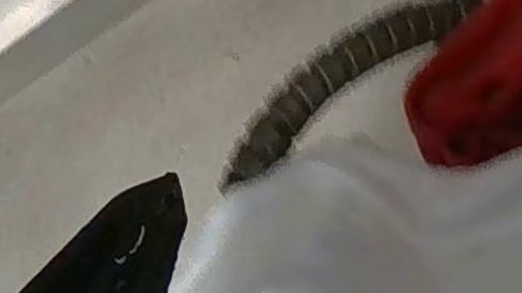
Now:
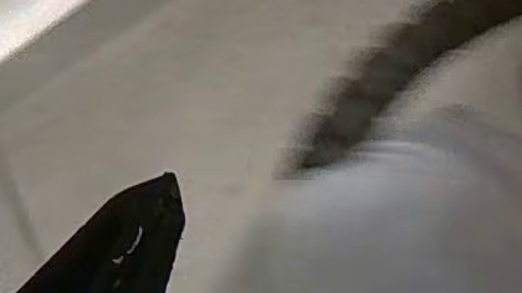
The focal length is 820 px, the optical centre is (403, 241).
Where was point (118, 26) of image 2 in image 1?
[40, 69]
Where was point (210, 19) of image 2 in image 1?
[130, 58]
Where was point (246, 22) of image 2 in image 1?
[165, 60]
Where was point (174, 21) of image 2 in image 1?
[95, 62]
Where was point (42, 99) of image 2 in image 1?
out of view
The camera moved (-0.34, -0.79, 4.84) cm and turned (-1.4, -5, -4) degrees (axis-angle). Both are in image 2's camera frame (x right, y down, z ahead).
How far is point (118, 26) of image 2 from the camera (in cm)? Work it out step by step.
In image 1: (40, 69)
Lens distortion: small
Corrected for the turn = (40, 69) rotated by (1.4, 5, 4) degrees = (134, 32)
Parallax in x = 134 − 118 = 16 px
Pixels from centre = 134 − 403 = -269 px
Depth = (focal length × move right − pixels from centre × move ahead) ÷ parallax = (820 × (-0.34) − (-269) × 4.84) ÷ 16 = (-278.8 − (-1301.96)) ÷ 16 = 1023.16 ÷ 16 = 63.9 cm
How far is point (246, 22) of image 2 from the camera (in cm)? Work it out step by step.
In image 1: (165, 60)
Lens distortion: small
Corrected for the turn = (165, 60) rotated by (1.4, 5, 4) degrees = (253, 29)
Parallax in x = 253 − 246 = 7 px, too small to triangulate
Depth by eye ≈ 61.9 cm
